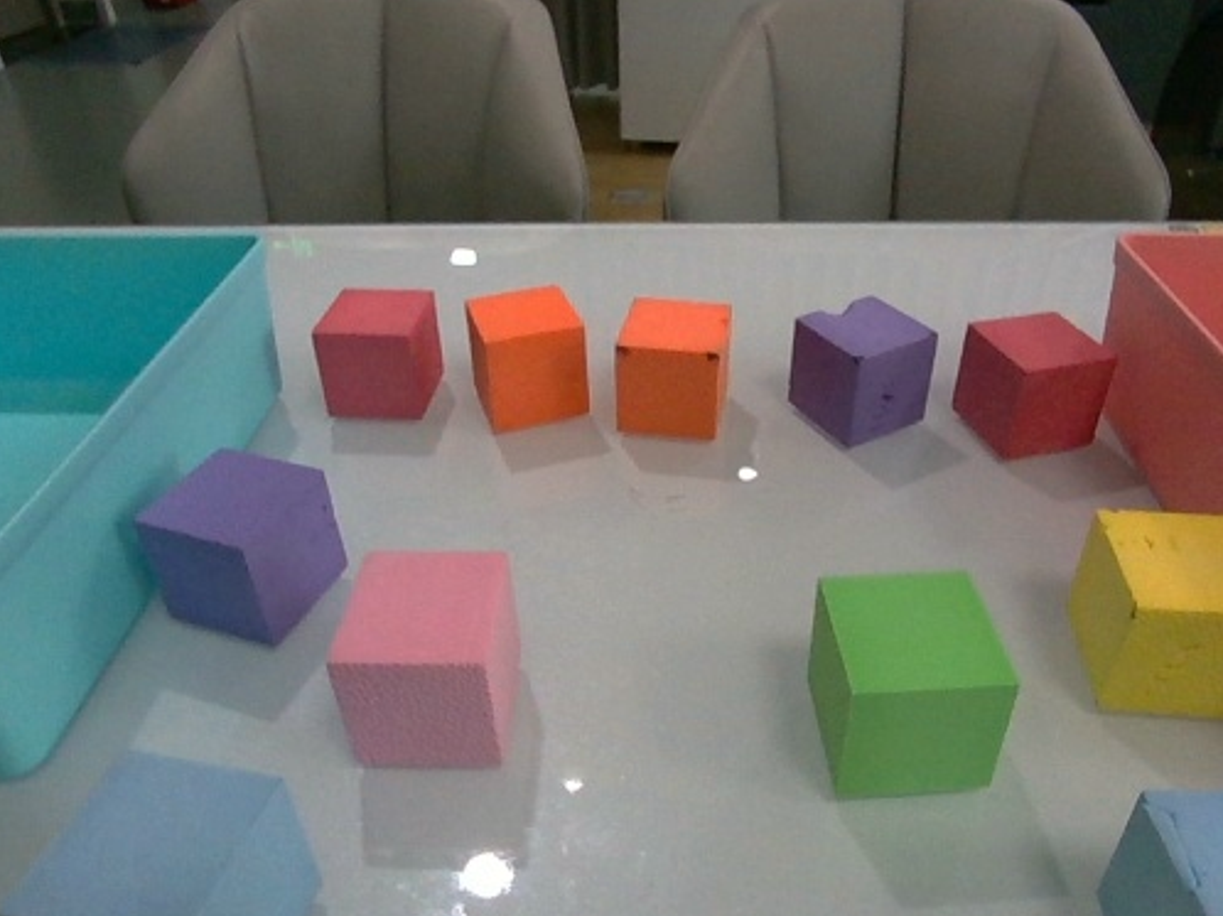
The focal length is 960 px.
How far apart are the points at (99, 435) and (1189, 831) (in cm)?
43.0
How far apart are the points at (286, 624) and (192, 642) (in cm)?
5.3
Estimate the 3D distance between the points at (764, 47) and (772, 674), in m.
0.741
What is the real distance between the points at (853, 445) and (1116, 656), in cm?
20.8
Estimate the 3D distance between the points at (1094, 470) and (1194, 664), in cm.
18.5
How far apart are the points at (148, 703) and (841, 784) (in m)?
0.299
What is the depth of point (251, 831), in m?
0.297
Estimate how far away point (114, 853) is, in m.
0.297
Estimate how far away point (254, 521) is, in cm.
41.5
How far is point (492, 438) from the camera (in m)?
0.584
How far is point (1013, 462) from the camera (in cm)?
54.0
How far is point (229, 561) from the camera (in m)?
0.421
